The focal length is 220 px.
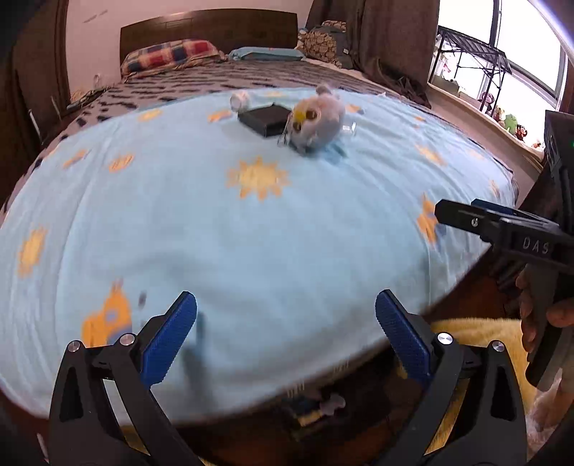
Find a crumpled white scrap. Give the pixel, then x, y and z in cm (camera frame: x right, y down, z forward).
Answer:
[240,100], at (-8.4, -23.1, 33.6)

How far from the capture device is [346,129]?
0.31 meters

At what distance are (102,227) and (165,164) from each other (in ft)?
0.34

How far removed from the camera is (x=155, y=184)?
0.625ft

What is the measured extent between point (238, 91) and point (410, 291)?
53.7 cm

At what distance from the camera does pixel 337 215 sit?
17.9cm

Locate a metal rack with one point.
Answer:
(473, 44)

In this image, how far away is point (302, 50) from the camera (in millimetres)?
1433

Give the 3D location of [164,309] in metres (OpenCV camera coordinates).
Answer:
(-0.076, 0.049, 0.115)

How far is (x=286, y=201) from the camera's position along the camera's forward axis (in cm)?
18.7

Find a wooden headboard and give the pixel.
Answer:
(208, 30)

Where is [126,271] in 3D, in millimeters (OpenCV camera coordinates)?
(-115, 29, 126)

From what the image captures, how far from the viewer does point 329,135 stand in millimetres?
238

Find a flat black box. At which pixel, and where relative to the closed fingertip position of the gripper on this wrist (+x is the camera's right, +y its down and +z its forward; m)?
(266,118), offset (-0.029, -0.187, 0.142)

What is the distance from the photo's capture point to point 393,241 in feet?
0.55

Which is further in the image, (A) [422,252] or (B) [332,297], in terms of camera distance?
(A) [422,252]

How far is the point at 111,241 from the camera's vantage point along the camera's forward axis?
0.458 ft

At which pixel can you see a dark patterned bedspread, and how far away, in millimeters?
(222, 77), 648 millimeters

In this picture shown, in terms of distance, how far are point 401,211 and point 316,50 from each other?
1.84m

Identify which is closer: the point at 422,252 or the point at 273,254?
the point at 273,254

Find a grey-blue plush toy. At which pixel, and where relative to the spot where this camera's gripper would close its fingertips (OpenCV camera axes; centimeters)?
(317,118), offset (3.3, -15.6, 8.5)

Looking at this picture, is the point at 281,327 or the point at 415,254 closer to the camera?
the point at 281,327

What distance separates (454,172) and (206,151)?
36.1 centimetres
